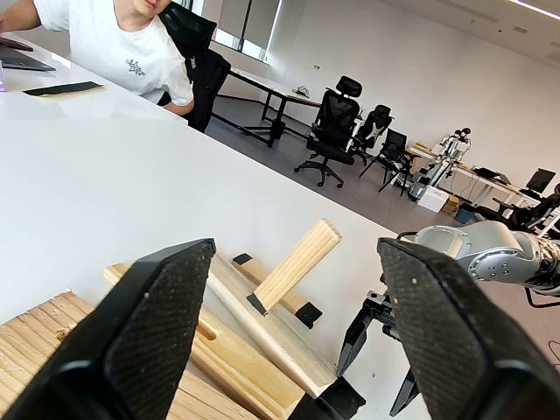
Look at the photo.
> Let me know the depth of the surface at (213,234). (Unit: centimeters)
38.9 cm.
> Which is more close to camera, the surface at (260,398) or the surface at (71,212)?
The surface at (260,398).
> Judging by depth only, is the surface at (246,321) nearer to the viewer than the surface at (68,68)? Write 1 for yes and 0 for no.
1
> By how much does the camera's distance to the surface at (511,250) exceed its distance to the surface at (25,379) (centimeters)?
11.3 cm.
